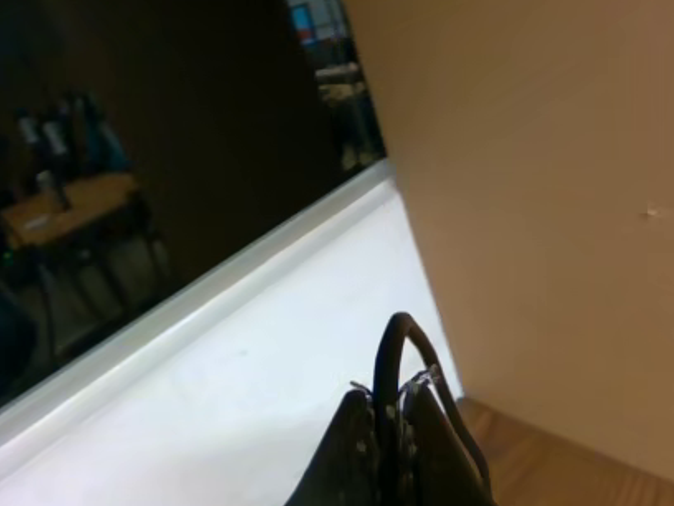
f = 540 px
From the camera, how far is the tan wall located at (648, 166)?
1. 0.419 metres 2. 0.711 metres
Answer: 1. 0.419 metres
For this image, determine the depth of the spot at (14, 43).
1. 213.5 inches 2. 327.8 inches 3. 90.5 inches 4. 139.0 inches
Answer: 3. 90.5 inches
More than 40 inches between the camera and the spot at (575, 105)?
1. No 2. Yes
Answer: 1. No
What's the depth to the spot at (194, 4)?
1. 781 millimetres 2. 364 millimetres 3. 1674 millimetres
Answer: 1. 781 millimetres
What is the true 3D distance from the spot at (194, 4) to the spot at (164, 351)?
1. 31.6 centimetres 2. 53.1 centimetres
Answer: 2. 53.1 centimetres
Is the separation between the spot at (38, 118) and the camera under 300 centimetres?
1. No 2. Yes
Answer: 2. Yes
